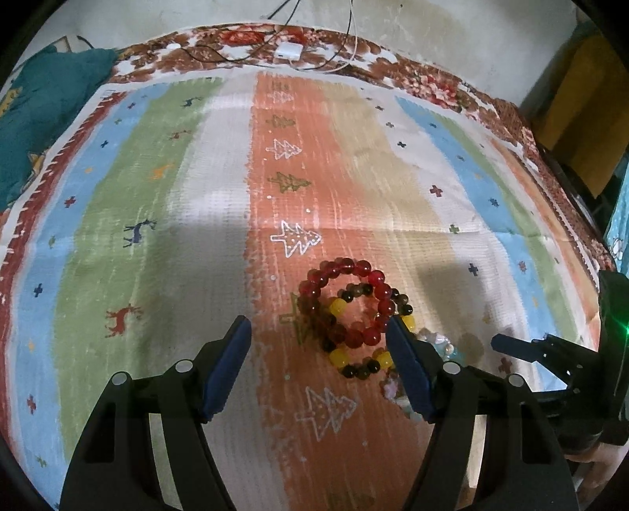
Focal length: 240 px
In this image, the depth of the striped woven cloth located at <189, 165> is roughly 218 mm.
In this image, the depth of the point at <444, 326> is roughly 191 mm.
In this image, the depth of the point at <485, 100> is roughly 654 mm.
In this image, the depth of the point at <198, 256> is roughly 173 mm.
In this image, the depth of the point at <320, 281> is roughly 180 mm.
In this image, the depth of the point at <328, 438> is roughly 127 mm.
